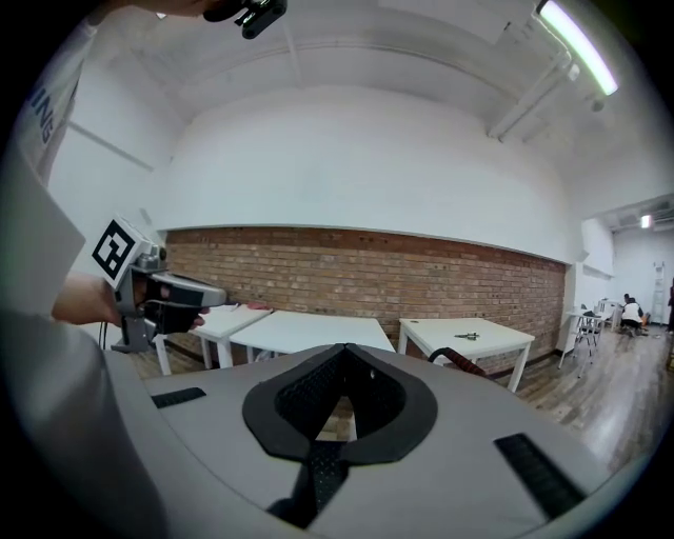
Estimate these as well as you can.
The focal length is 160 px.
What's the distance to pixel <439, 152> from the camera position?
1: 173cm 2: 108cm
2

What's the distance to pixel <220, 344> from the camera position?
1: 64cm 2: 98cm 3: 42cm
1

How far is pixel <347, 285> from where the picture was taken?
1: 86cm 2: 121cm
2

Along the viewing direction, how far away is pixel <434, 236>?
1: 58cm 2: 109cm 3: 30cm
2

Please give distance of pixel <335, 234> from pixel <434, 236>.
1: 76cm 2: 35cm
1

